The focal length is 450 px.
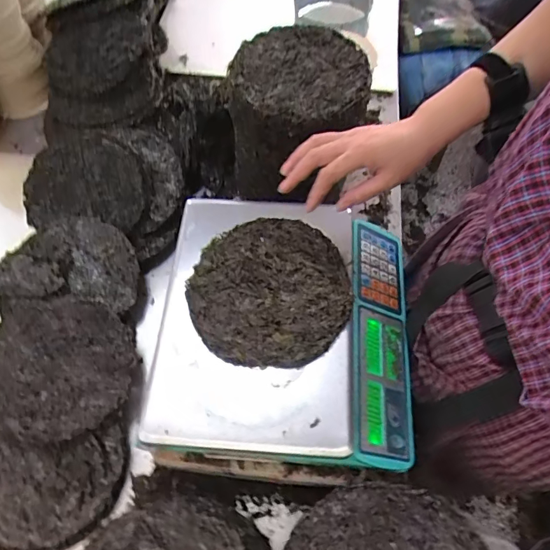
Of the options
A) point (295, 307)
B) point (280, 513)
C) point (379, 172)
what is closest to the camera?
point (379, 172)

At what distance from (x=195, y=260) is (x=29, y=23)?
682mm

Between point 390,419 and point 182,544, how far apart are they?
26.9 centimetres

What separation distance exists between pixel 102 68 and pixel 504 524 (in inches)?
57.48

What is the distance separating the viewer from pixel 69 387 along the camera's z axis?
0.619m

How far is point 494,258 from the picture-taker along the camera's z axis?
34.7cm

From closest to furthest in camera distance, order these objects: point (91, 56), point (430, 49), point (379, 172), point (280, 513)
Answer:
point (379, 172), point (280, 513), point (91, 56), point (430, 49)

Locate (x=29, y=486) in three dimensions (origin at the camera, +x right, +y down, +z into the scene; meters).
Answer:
(-0.322, 0.277, 0.585)

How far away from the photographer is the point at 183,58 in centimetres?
107.4

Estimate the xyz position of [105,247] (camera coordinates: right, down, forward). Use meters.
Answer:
(-0.276, -0.045, 0.728)

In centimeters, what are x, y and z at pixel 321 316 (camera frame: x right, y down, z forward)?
(5.5, 4.9, 52.8)

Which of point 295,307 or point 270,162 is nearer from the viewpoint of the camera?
point 295,307

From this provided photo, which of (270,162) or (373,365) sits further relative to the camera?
(270,162)

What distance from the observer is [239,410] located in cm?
49.8

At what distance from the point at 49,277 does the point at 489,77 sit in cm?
63.9

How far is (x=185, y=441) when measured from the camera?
483mm

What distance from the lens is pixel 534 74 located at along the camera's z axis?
43.8cm

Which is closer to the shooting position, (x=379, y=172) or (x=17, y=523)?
(x=379, y=172)

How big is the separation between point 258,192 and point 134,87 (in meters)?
0.324

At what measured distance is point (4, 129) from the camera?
949 mm

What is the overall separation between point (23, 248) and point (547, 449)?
76.7 cm

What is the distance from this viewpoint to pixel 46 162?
75.1 centimetres

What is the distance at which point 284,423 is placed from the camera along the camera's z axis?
484mm
